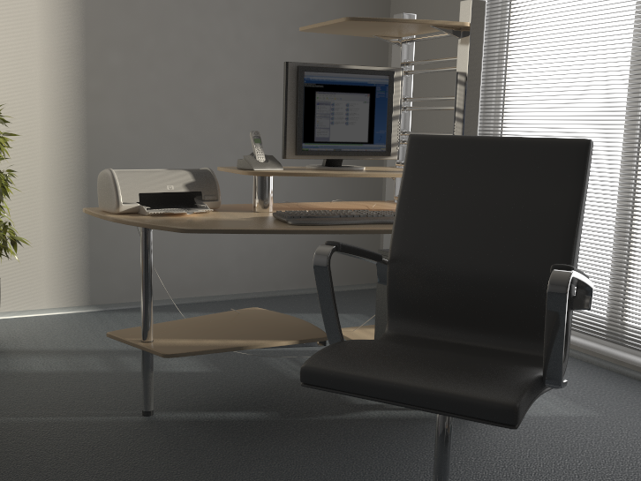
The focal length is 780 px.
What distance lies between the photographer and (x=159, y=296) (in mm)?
4597

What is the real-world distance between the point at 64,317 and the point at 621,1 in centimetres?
324

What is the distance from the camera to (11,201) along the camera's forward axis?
4127 millimetres

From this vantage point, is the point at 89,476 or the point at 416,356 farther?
the point at 89,476

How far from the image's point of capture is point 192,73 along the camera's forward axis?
4.51m

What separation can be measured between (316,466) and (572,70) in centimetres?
241

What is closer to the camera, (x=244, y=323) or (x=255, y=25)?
(x=244, y=323)

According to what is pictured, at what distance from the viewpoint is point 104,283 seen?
443 cm

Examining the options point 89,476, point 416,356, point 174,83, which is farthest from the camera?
point 174,83

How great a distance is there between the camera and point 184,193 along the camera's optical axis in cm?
302

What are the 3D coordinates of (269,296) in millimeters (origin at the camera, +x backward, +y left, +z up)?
(-4918, 320, -351)

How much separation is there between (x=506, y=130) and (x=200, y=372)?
213 cm

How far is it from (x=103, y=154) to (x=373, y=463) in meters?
2.58

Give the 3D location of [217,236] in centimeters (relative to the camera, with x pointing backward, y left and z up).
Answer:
(-472, 62, 2)

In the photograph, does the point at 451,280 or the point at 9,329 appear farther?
the point at 9,329

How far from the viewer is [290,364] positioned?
3517 mm

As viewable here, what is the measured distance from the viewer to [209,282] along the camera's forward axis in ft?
15.5

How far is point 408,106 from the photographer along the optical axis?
3.57m

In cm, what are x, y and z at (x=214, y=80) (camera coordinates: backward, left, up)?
(-458, 62, 93)

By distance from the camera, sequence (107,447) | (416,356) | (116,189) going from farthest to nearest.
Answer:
(116,189), (107,447), (416,356)

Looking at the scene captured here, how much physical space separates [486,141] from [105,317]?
9.15 ft

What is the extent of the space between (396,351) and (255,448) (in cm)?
95

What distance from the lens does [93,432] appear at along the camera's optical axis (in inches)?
105
